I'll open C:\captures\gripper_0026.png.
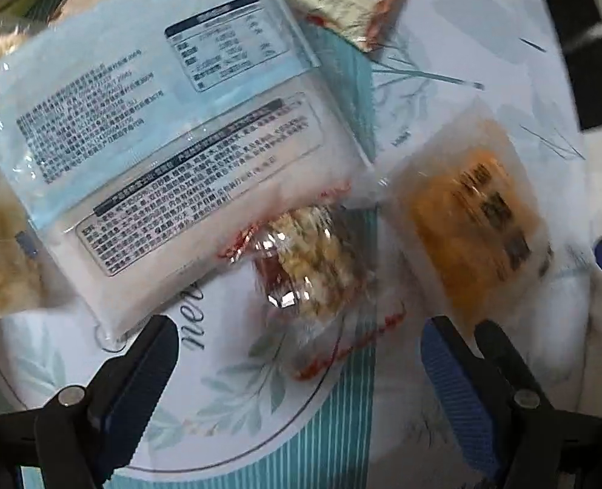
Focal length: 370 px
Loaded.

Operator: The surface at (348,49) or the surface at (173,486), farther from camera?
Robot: I'd go with the surface at (348,49).
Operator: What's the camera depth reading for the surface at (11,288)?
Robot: Its depth is about 12.3cm.
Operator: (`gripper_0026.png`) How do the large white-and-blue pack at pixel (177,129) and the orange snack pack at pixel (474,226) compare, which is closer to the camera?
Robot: The nearer one is the large white-and-blue pack.
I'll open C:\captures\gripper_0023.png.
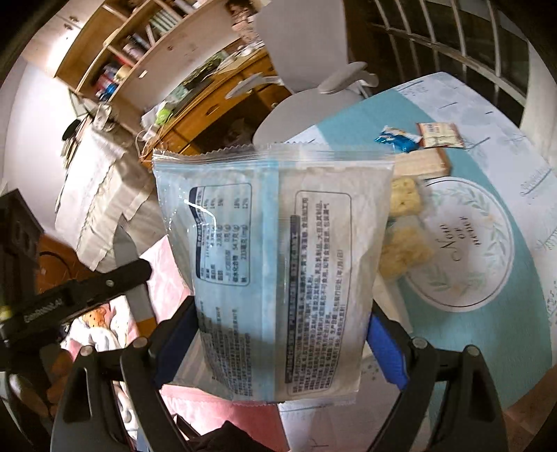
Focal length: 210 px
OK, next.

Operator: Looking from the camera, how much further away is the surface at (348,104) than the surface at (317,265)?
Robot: by 58.4cm
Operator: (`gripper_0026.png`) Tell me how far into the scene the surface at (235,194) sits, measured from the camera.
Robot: Close to 14.2cm.
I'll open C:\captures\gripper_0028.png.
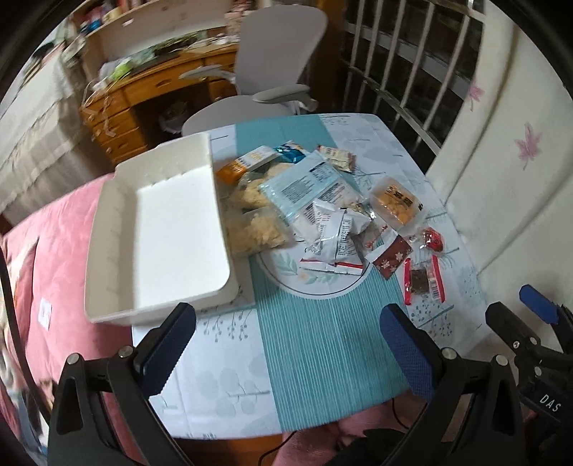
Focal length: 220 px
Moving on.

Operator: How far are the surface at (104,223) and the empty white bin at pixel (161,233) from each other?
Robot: ~12.3cm
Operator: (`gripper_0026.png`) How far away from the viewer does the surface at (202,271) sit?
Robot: 15.2cm, roughly.
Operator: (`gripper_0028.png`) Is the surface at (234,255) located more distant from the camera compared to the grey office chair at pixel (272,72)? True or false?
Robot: false
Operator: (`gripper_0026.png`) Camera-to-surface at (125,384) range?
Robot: Maybe 8.0cm.
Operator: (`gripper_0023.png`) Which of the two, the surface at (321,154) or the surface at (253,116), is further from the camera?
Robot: The surface at (253,116) is farther.
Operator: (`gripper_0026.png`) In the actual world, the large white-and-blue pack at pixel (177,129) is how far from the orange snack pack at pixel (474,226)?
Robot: Around 13.1cm.
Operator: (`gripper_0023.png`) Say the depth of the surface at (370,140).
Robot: Its depth is about 35.0cm.
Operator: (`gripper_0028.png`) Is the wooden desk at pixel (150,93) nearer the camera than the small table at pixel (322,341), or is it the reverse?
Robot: Going with the small table.
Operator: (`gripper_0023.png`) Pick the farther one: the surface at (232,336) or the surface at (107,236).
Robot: My answer is the surface at (107,236).
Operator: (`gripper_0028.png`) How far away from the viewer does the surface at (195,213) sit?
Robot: About 38.0cm.
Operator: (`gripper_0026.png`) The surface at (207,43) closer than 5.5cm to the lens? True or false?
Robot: false
